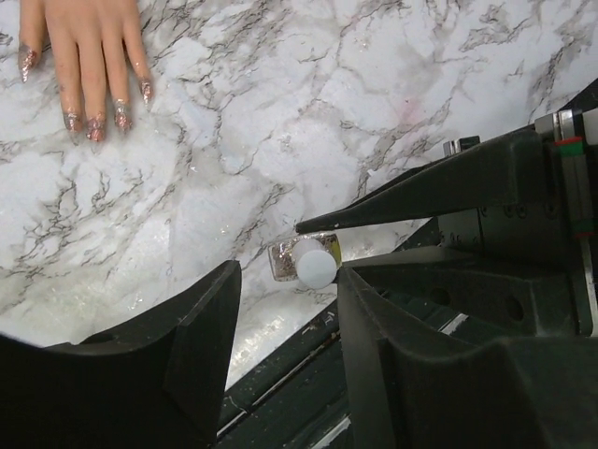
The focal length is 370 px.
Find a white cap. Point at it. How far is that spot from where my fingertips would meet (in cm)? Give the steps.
Where the fingertips would meet: at (285, 275), depth ~ 14.9 cm
White cap: at (314, 262), depth ~ 13.9 cm
Forward = object depth - fingertip depth = 13.9 - 14.9 = -1.0 cm
Right of the fingertips ~ 1.1 cm
Down from the fingertips ~ -0.6 cm
Distance = sqrt(forward**2 + right**2 + down**2) = sqrt((-1.0)**2 + 1.1**2 + (-0.6)**2) = 1.6 cm
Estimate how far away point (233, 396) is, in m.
0.330
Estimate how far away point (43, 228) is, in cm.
30.4
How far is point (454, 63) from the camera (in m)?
0.371
